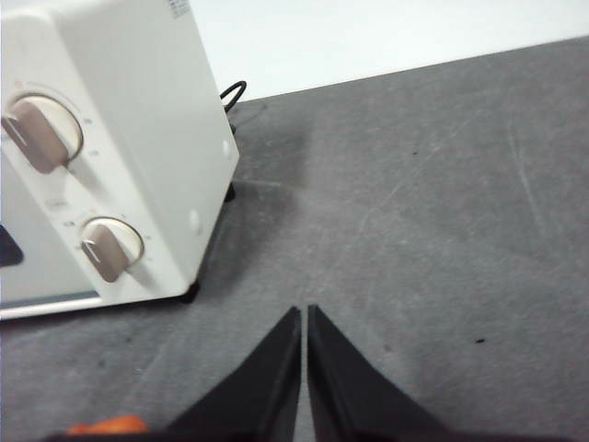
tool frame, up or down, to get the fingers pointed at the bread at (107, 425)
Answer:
down
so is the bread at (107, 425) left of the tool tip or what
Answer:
yes
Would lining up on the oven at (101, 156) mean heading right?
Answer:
no
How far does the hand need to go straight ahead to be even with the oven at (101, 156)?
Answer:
0.115m
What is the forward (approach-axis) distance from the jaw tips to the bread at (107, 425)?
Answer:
0.072m
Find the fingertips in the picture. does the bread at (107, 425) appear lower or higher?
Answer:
lower
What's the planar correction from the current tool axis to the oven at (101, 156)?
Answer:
left 0.107m, then up 0.024m
